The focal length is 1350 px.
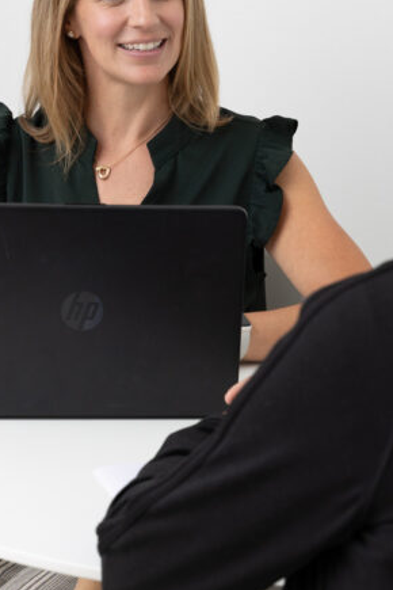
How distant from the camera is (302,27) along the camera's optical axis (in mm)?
2446

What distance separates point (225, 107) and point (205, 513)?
5.20 feet

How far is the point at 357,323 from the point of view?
89 centimetres

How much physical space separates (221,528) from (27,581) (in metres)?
0.91

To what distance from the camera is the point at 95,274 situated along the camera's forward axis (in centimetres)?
153

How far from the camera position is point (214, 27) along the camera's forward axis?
97.6 inches

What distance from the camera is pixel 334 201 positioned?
251 centimetres

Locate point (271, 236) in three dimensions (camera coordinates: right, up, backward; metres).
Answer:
(0.12, 0.09, -2.13)

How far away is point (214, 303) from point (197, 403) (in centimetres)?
14

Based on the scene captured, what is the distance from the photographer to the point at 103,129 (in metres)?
2.23

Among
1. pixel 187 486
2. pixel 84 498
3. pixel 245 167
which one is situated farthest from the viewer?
pixel 245 167

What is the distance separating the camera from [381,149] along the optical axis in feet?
8.07

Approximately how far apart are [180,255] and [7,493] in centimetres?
33

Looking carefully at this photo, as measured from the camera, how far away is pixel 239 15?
247 cm

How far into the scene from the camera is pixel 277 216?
2.11 meters

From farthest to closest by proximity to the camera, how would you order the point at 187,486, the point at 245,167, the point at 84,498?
1. the point at 245,167
2. the point at 84,498
3. the point at 187,486

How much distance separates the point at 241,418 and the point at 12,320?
0.66m

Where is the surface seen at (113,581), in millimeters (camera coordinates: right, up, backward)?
(-65, -224, -1065)

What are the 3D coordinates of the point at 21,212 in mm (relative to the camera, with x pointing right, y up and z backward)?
(-195, 92, -1500)

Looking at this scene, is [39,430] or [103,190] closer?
[39,430]

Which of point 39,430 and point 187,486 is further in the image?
point 39,430

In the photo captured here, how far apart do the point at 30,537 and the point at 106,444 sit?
0.26 meters

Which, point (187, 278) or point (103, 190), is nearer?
point (187, 278)
